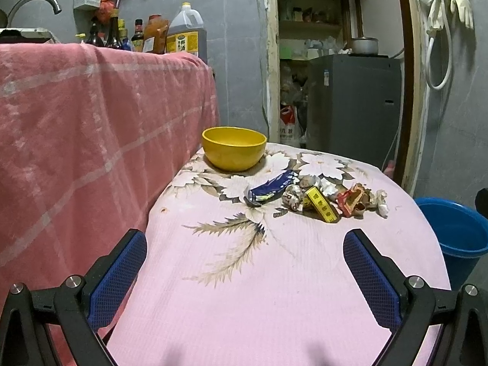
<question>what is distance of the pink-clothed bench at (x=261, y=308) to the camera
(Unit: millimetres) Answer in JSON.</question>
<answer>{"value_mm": 188}</answer>
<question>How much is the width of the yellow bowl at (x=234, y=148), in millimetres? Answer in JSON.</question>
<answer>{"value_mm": 125}</answer>
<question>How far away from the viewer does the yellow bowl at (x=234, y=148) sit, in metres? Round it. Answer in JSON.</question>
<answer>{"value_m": 0.44}</answer>
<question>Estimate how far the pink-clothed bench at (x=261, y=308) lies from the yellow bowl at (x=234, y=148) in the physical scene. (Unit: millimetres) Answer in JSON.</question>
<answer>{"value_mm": 297}</answer>
